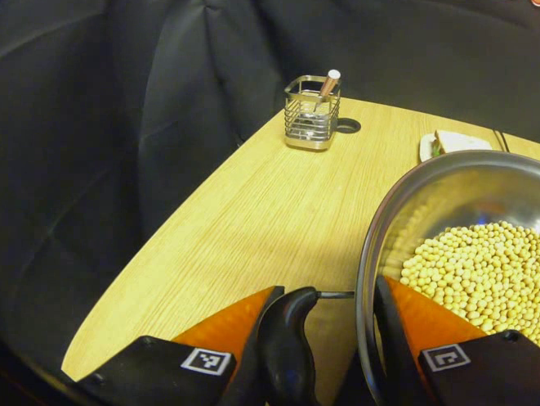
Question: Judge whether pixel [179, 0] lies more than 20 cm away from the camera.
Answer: Yes

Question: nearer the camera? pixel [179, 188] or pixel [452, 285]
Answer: pixel [452, 285]

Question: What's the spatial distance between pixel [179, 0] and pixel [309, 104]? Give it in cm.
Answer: 45.6

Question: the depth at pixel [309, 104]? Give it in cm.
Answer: 33.6

